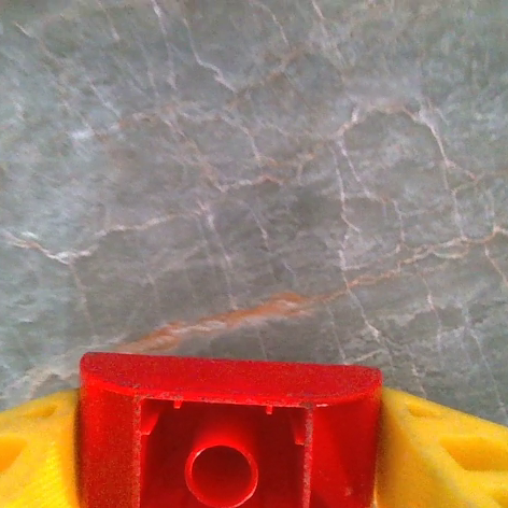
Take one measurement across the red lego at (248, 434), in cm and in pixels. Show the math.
True size ≈ 5.5 cm
Opposite edges: (80, 434), (376, 434)
Size in the image = 376 − 80 = 296 px
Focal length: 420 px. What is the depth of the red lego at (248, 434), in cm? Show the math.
Distance = focal length × true size ÷ size in the image = 420 × 5.5 ÷ 296 = 7.8 cm
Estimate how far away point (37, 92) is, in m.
0.109
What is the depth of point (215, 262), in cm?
10.7
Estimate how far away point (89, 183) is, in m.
0.109
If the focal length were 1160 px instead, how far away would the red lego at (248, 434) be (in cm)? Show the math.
Distance = focal length × true size ÷ size in the image = 1160 × 5.5 ÷ 296 = 21.6 cm
